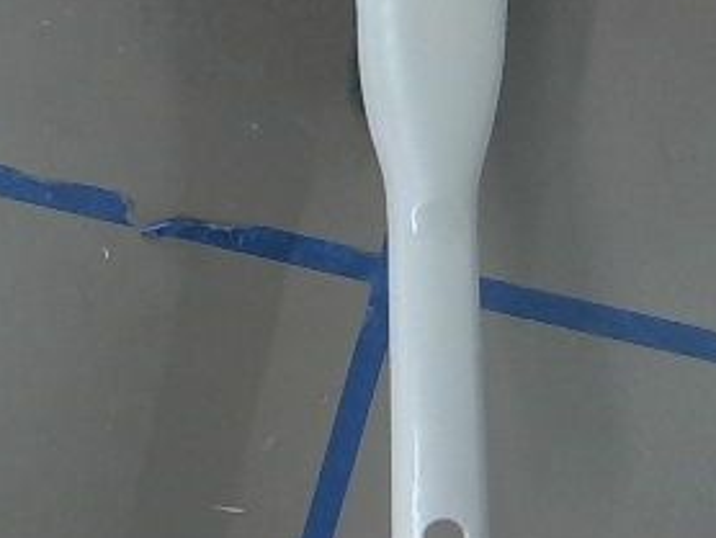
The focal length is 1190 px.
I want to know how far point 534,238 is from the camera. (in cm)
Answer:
about 38 centimeters
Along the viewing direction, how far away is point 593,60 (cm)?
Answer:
about 36 centimeters
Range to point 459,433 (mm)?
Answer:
about 309 millimeters
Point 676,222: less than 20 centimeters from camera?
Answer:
no
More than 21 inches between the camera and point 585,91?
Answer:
no
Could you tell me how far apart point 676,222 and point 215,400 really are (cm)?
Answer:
about 15 centimeters
